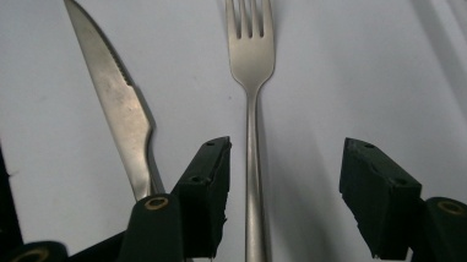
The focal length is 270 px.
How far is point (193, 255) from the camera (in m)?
0.072
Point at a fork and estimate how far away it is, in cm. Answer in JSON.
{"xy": [251, 50], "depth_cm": 13.7}
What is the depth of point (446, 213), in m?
0.063
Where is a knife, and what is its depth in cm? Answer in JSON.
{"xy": [115, 101], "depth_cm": 13.9}
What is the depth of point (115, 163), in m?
0.138
